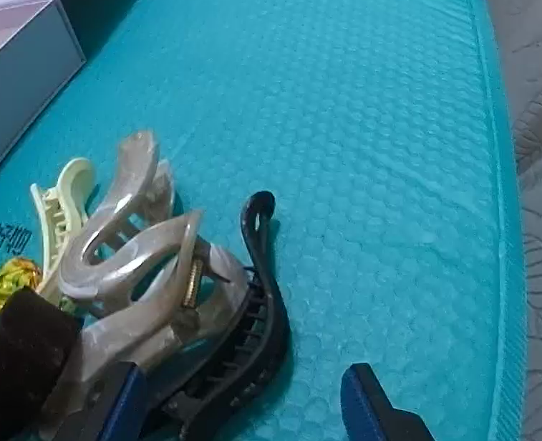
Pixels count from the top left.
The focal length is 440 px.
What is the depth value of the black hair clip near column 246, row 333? Approx. 13.7 cm.
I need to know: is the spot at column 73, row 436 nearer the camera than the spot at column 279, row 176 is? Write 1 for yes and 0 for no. 1
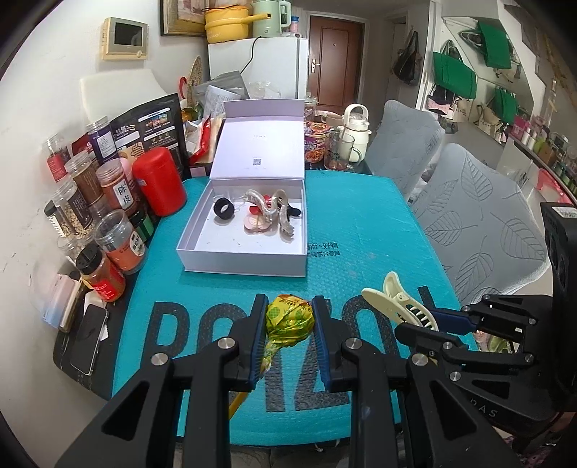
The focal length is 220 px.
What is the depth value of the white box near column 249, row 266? Approx. 36.2 cm.
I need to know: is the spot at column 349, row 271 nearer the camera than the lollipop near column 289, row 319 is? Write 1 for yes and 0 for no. 0
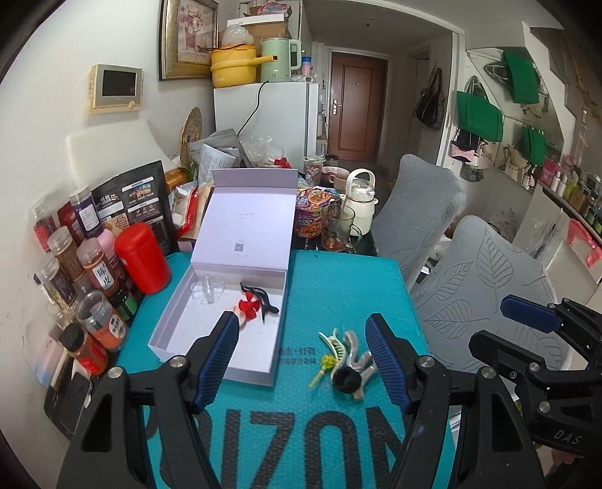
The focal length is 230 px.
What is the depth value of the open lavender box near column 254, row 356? Approx. 37.6 cm.
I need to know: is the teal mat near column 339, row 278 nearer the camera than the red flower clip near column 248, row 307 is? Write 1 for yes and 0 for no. 0
